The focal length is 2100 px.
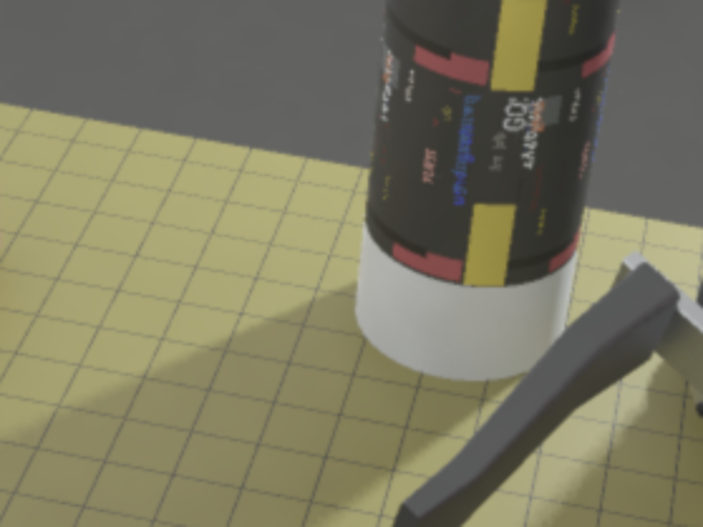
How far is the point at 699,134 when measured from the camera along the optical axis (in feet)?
8.660

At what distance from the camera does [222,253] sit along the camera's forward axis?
0.781 m

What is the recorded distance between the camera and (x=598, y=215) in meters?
0.823

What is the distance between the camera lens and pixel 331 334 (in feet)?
2.446

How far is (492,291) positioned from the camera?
70.8 centimetres
